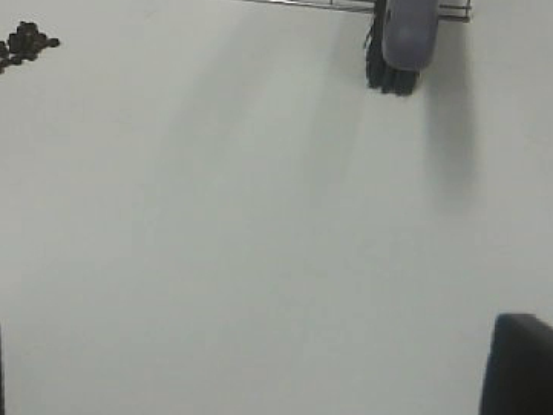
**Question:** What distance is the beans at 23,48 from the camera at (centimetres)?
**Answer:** roughly 59.4cm

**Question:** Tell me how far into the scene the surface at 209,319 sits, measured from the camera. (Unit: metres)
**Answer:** roughly 0.429m

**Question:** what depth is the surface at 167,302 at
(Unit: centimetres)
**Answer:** roughly 43.6cm

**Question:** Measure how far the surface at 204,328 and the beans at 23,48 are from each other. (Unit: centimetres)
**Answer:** roughly 30.2cm

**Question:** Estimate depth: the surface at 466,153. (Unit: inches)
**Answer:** roughly 20.5in

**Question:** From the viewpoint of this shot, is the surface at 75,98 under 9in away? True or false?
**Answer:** false

